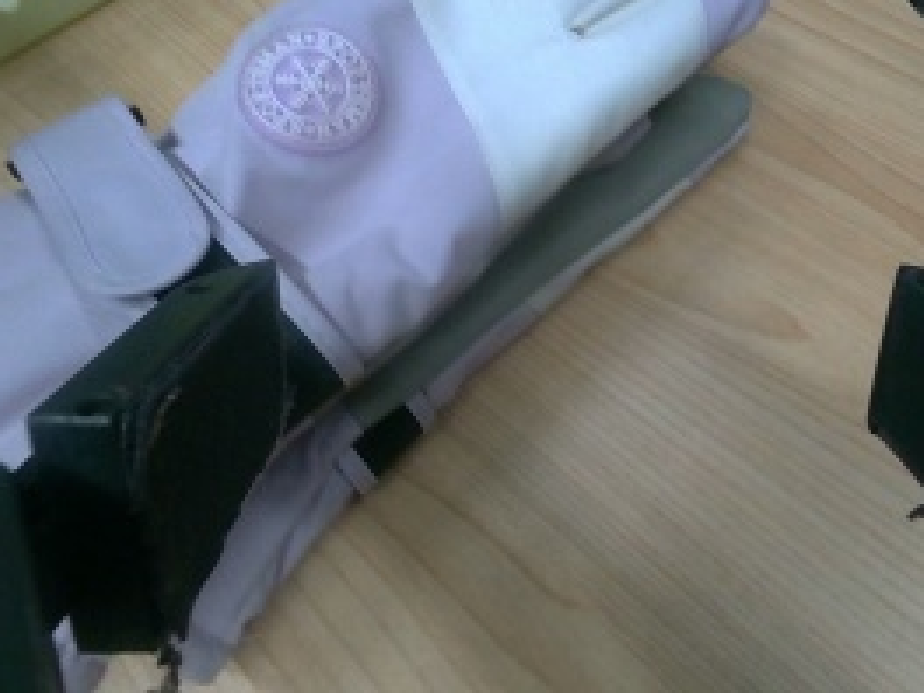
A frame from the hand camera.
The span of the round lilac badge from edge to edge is 2.8 centimeters.
